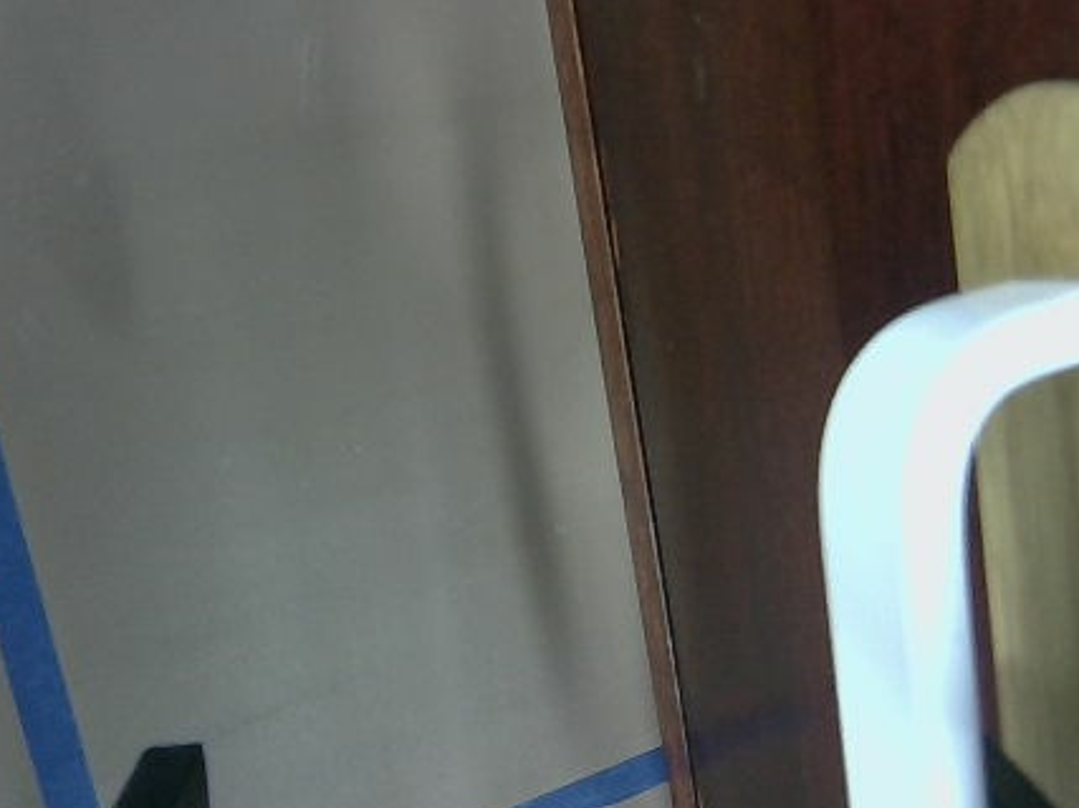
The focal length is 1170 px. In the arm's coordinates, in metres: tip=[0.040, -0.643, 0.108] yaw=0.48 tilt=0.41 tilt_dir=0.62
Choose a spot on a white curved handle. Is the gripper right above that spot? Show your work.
White curved handle: at (913, 594)
Where the gripper would land: (328, 579)
Offset right in the image ≈ 0.023 m
Offset up in the image ≈ 0.031 m
Image right, in the arm's axes = (cos(yaw), sin(yaw)) = (cos(0.48), sin(0.48)) = (0.887, 0.462)
Image up, in the arm's axes = (-sin(yaw), cos(yaw)) = (-0.462, 0.887)
Move = offset right × image right + offset up × image up = 0.023 × (0.887, 0.462) + 0.031 × (-0.462, 0.887) = (0.006, 0.038) m
Goal = tip + move = (0.040, -0.643) + (0.006, 0.038) = (0.046, -0.605) m
Distance to move = √(0.006² + 0.038²) = 0.038 m
Lined up (within 0.02 m)? 0.038 ≥ 0.02, so no
